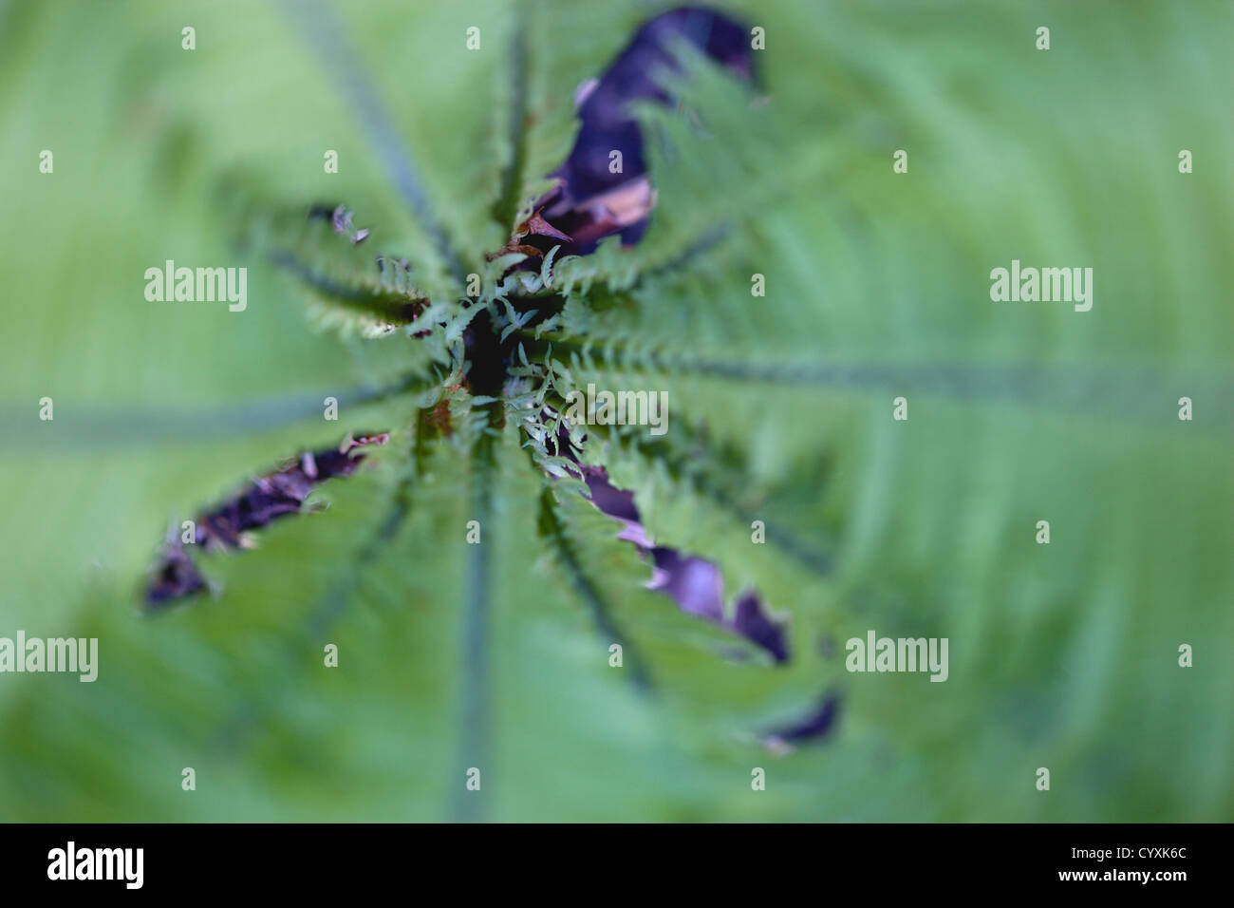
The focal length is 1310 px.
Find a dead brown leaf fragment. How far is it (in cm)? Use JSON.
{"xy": [250, 514], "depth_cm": 46.0}
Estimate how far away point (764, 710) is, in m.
0.363
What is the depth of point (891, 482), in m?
0.350
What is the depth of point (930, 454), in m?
0.345
